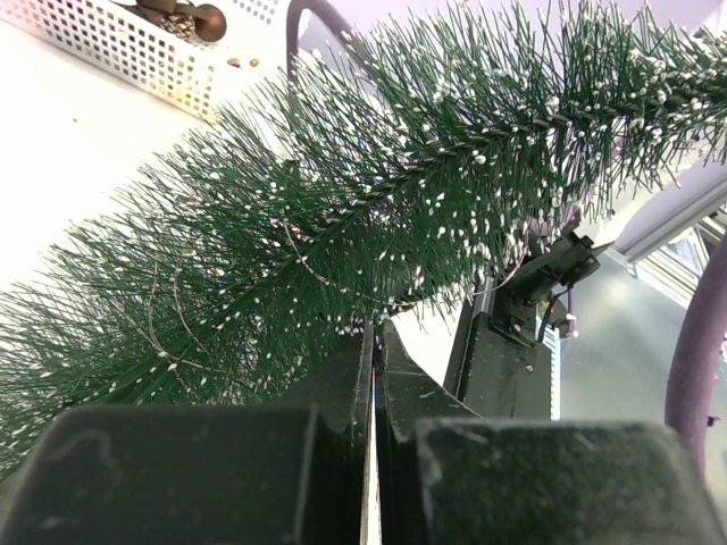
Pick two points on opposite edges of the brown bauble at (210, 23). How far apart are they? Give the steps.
Real size ~ 4.0 cm
Endpoints: (195, 23), (225, 23)
Size in pixels = 225 - 195 = 30 px
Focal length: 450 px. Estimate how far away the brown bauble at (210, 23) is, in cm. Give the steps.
Distance = focal length * real size / size in pixels = 450 * 4.0 / 30 = 60.0 cm
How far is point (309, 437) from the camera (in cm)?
3.6
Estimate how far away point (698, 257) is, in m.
1.06
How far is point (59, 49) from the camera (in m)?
0.51
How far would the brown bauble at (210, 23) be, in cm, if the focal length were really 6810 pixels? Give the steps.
Distance = focal length * real size / size in pixels = 6810 * 4.0 / 30 = 908.0 cm
